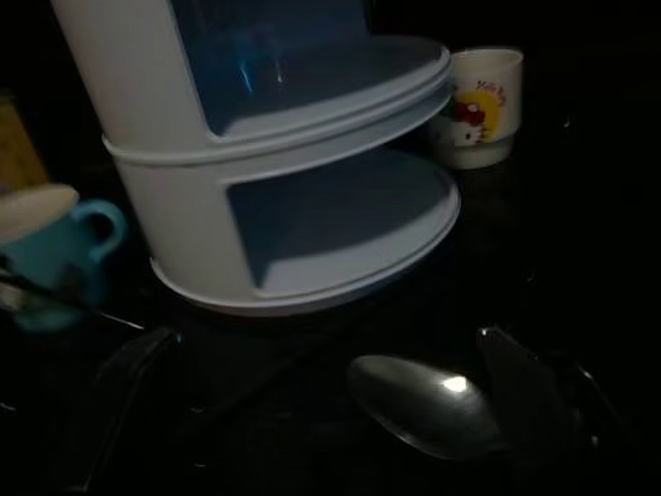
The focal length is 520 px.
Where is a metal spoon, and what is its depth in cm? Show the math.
Location: (431, 408)
Endpoints: (414, 447), (440, 370)
Apparent size = sqrt((440 - 414)**2 + (447 - 370)**2) = 81 px
Real size ~ 3.4 cm
Distance from the camera = focal length * real size / apparent size = 520 * 3.4 / 81 = 21.8 cm
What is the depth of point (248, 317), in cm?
32.8
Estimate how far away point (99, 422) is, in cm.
7.6
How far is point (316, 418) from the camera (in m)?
0.25
